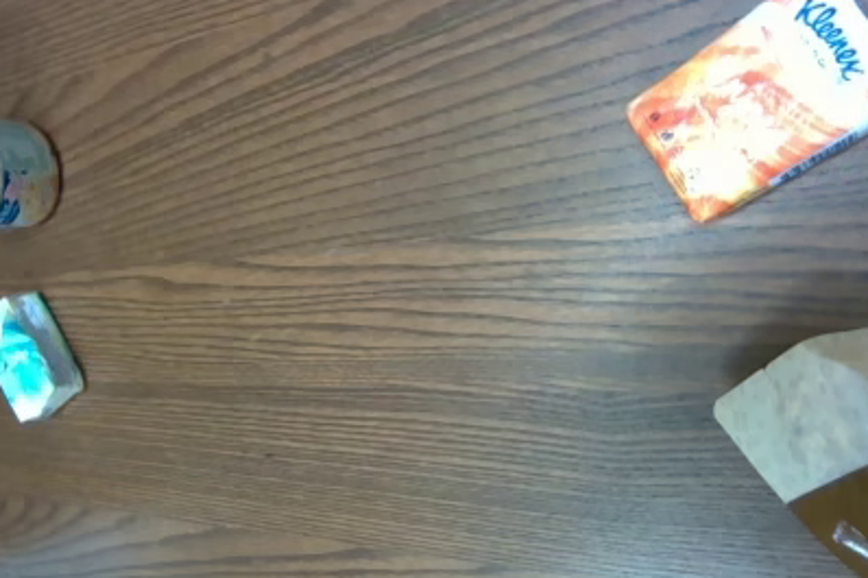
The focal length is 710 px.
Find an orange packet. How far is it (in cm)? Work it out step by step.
Location: (797, 83)
Endpoints: (723, 36), (813, 164)
Size in pixels = √((813 - 723)² + (164 - 36)²) = 156 px
Actual size ≈ 5.4 cm
Distance from the camera = focal length × actual size / size in pixels = 710 × 5.4 / 156 = 24.6 cm
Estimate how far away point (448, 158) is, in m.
0.326
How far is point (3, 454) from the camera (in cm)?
53.8
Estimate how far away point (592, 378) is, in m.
0.313
